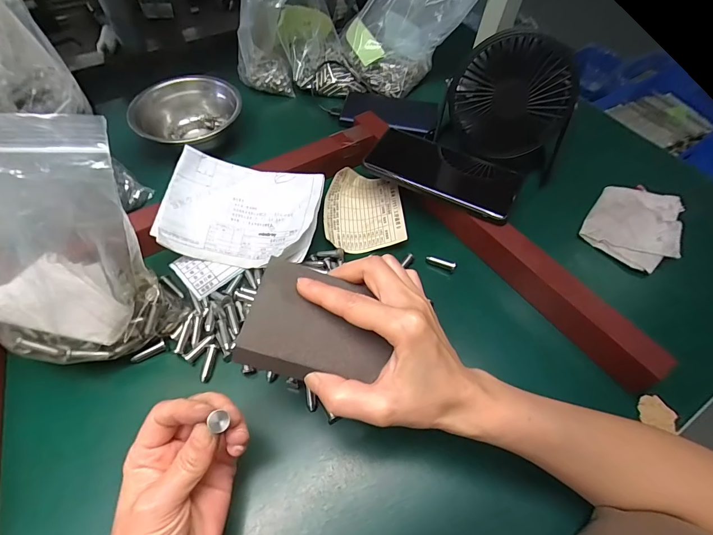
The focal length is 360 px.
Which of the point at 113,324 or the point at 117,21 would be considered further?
the point at 117,21

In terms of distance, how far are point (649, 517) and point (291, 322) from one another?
0.760 feet

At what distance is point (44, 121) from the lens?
179mm

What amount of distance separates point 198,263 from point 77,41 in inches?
19.16

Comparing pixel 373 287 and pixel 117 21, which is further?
pixel 117 21

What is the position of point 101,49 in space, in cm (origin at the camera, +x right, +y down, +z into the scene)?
(-36.5, -31.3, 52.2)

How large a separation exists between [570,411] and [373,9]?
527mm

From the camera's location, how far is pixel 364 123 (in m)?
0.440

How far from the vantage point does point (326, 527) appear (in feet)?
0.817

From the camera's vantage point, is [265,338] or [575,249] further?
[575,249]

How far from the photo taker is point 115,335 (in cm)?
27.9

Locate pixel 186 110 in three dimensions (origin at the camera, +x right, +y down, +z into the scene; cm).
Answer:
(-21.6, -19.8, 46.2)

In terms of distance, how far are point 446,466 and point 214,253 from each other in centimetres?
27.0

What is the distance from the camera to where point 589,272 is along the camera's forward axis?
1.352ft

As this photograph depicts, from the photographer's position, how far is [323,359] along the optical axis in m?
0.220

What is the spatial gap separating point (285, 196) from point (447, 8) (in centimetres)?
34.6

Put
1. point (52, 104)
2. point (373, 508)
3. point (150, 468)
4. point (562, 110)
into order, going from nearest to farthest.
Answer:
point (150, 468) → point (373, 508) → point (52, 104) → point (562, 110)

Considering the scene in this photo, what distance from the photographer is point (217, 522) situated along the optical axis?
222 millimetres

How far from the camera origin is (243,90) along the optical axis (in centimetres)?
53.7

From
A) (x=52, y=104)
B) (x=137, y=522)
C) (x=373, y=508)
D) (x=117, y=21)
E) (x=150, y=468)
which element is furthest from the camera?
(x=117, y=21)

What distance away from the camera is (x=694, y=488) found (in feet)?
0.721

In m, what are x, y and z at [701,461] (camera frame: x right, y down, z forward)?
(0.220, 0.123, 0.232)
